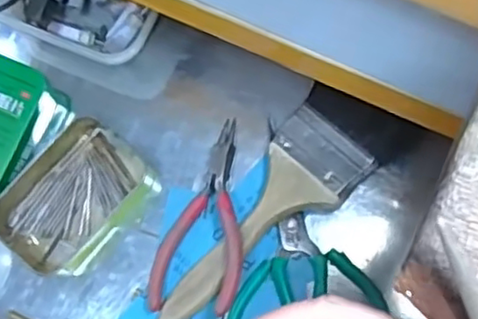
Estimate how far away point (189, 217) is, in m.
0.397
